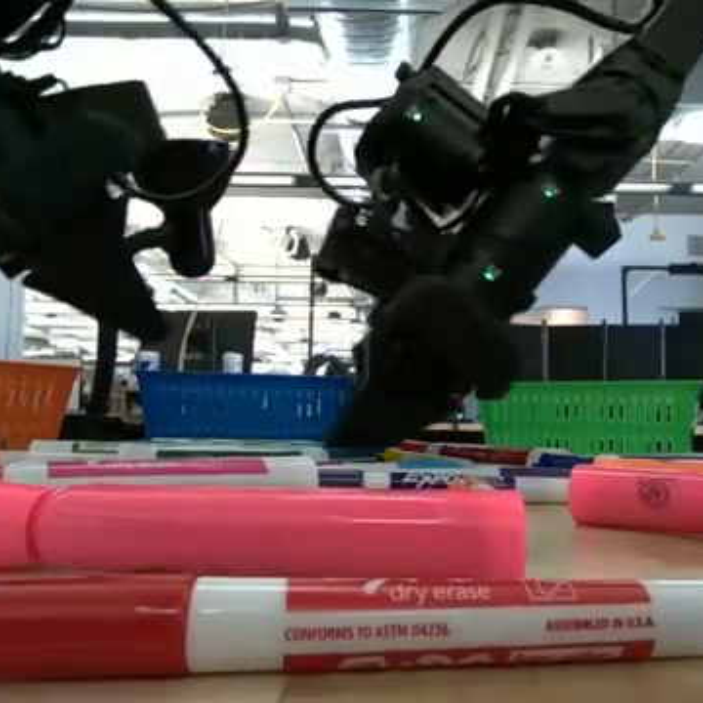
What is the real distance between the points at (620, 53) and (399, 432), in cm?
24.1
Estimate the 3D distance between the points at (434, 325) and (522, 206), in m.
0.122
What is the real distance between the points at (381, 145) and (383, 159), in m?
0.008
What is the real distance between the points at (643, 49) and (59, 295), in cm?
35.6
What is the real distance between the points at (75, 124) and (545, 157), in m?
0.260
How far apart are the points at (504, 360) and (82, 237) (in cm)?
22.0
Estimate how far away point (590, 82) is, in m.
0.343
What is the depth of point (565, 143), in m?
0.356
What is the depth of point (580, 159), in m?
0.355
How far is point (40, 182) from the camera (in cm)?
25.4
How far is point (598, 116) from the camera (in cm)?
34.0
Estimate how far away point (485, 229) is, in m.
0.345
